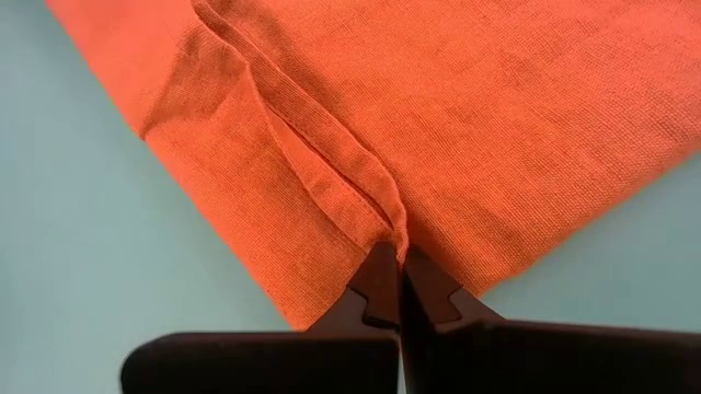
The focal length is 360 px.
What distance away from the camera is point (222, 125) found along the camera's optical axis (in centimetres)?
12.5

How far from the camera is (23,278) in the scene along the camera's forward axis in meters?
0.143

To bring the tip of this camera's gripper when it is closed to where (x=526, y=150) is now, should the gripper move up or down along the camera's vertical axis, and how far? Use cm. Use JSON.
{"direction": "up", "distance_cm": 3.3}

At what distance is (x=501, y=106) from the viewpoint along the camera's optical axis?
109 millimetres

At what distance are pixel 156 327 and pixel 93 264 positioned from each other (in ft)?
0.119

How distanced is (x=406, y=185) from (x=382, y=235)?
0.056ft

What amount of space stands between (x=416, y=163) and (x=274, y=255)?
5.5cm

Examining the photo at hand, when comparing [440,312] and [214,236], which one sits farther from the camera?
[214,236]

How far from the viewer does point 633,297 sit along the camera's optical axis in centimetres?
10.2

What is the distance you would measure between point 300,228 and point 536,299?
0.249ft

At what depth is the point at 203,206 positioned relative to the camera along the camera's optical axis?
0.124 meters

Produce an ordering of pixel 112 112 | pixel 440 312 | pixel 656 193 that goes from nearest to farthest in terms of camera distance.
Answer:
pixel 440 312, pixel 656 193, pixel 112 112

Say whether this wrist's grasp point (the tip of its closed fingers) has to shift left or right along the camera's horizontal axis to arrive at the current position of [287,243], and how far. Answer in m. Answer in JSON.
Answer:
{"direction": "left", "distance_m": 0.033}

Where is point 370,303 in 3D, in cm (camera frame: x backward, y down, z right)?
(-6.8, 2.0, 0.3)

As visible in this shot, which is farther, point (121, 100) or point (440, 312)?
point (121, 100)

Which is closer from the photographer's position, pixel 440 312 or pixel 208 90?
pixel 440 312

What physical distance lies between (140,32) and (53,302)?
11.1cm

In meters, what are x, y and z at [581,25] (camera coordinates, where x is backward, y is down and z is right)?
(-0.107, -0.052, 0.068)

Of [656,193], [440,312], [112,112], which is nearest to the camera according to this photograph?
[440,312]

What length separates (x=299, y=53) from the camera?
4.85 inches

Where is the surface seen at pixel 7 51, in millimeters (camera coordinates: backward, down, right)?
(-149, -62, -147)

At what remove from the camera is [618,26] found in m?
0.105

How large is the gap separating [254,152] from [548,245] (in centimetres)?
9.7

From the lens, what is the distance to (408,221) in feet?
0.362

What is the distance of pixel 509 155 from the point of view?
4.20 inches

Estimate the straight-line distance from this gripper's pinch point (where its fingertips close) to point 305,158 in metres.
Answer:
0.043

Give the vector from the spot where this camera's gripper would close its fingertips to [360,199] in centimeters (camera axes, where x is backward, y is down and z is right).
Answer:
(-0.4, -1.8, -0.9)
